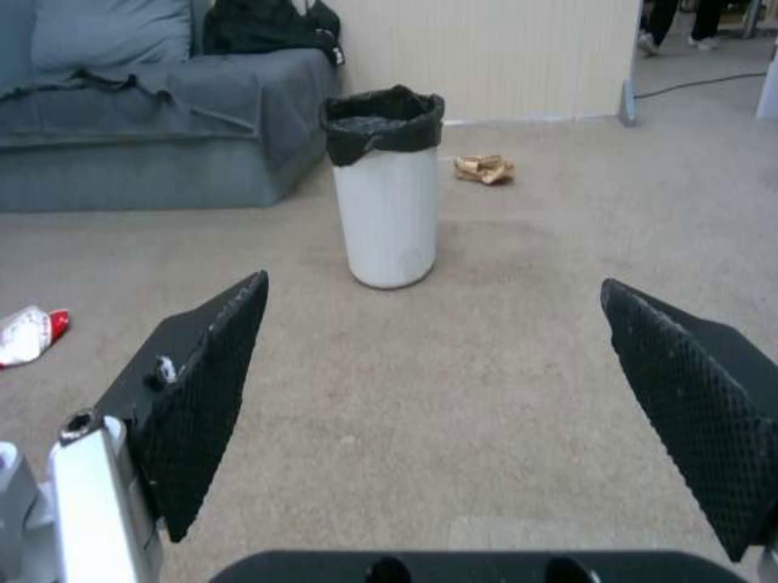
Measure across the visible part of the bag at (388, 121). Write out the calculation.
Real span ≈ 22.1 cm
Edge pixels: (327, 134), (444, 110)
Apparent span = sqrt((444 - 327)^2 + (134 - 110)^2) = 119 px
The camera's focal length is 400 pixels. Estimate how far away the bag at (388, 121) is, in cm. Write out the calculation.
Distance from the camera = focal length * real span / apparent span = 400 * 22.1 / 119 = 74.3 cm
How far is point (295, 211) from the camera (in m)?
1.188
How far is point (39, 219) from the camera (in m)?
1.332
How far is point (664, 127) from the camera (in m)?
1.503
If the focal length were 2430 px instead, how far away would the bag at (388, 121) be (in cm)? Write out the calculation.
Distance from the camera = focal length * real span / apparent span = 2430 * 22.1 / 119 = 451.3 cm
